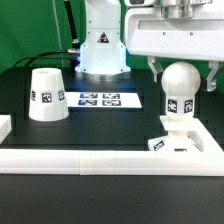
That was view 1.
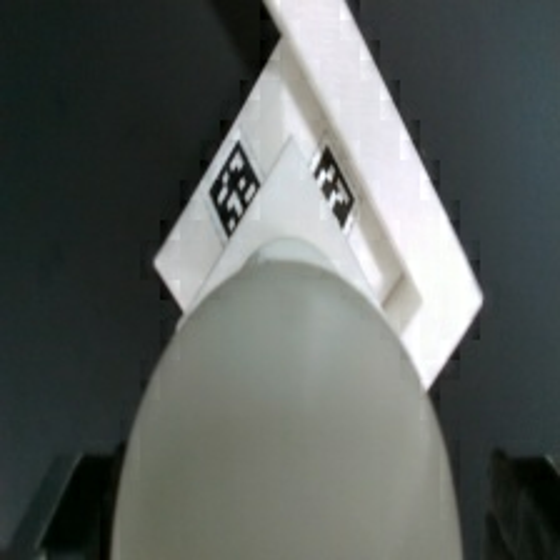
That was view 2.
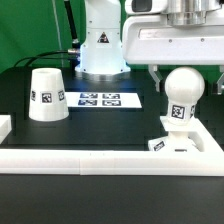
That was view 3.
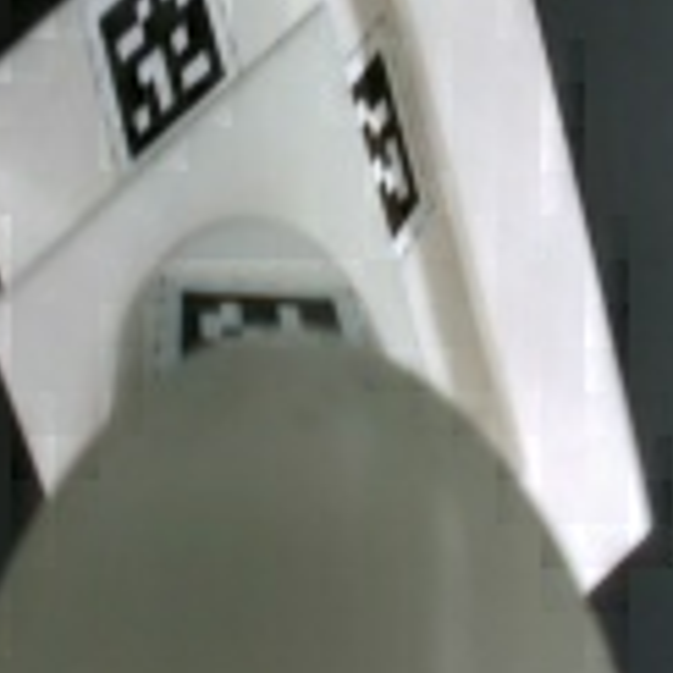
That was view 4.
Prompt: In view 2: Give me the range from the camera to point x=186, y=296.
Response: 19 centimeters

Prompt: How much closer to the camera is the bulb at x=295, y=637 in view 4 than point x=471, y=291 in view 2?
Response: 11 centimeters

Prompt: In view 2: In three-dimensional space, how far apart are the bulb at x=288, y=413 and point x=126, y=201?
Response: 15 centimeters

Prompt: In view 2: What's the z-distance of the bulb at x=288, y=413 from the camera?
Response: 7 centimeters

